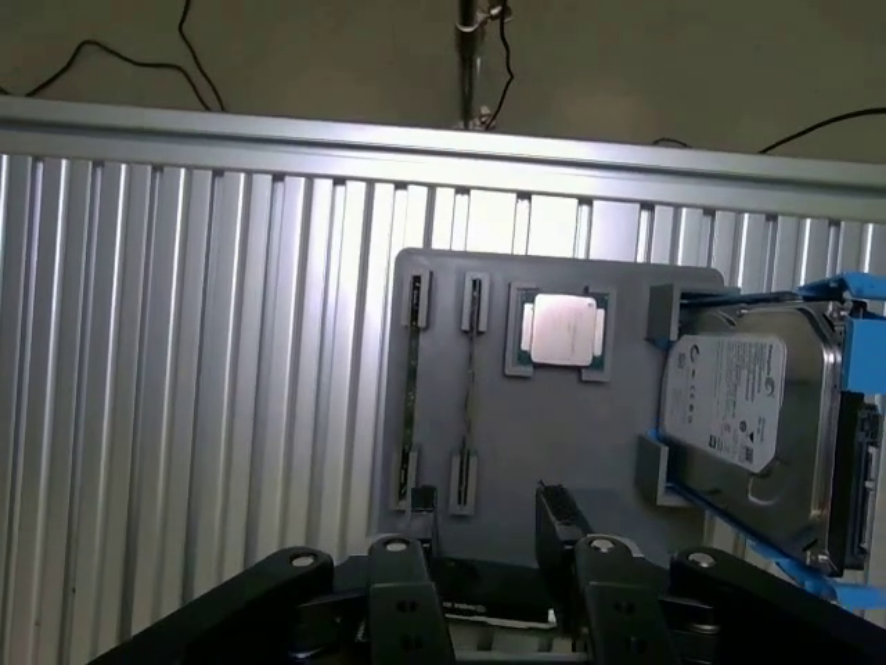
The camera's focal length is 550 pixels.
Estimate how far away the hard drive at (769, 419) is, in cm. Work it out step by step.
Actual size ≈ 10.1 cm
Endpoints: (759, 539), (780, 302)
Size in pixels = sqrt((780 - 759)^2 + (539 - 302)^2) = 238 px
Depth = focal length * actual size / size in pixels = 550 * 10.1 / 238 = 23.3 cm
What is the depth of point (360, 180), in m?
0.355
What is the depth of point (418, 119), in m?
1.198
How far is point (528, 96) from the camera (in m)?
1.194
